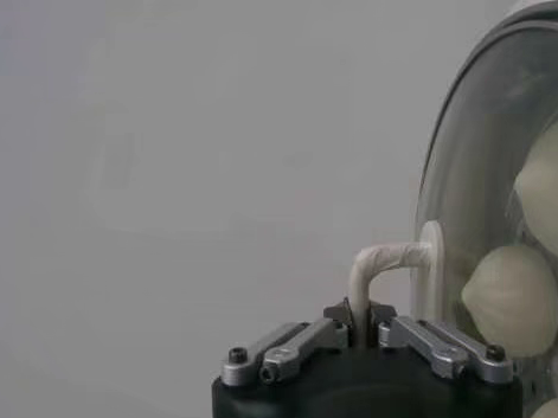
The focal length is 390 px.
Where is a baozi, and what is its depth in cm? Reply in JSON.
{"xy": [511, 298], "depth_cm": 23.8}
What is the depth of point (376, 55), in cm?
54.7
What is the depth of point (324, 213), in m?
0.542
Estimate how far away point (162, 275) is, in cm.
52.1
